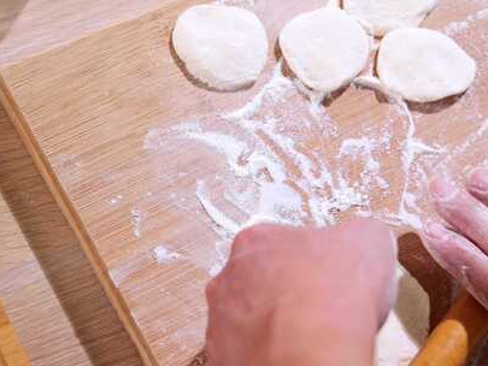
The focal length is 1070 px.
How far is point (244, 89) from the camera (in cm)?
65.7
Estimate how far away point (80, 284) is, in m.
0.62
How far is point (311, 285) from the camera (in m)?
0.48
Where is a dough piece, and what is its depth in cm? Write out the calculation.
Location: (423, 65)
Edge pixels: (377, 55), (475, 76)
Apparent size = sqrt((475 - 377)^2 + (76 - 55)^2) = 100 px
True size ≈ 6.3 cm
Depth = focal length * true size / apparent size = 1070 * 6.3 / 100 = 67.4 cm
